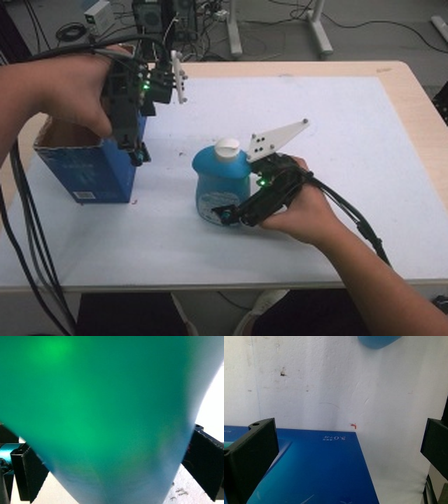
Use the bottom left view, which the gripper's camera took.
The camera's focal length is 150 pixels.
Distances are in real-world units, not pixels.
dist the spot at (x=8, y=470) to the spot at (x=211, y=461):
3.7 inches
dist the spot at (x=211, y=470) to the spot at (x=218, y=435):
4.3 inches
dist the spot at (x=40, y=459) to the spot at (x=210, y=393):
8.3 inches
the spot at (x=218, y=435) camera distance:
6.5 inches
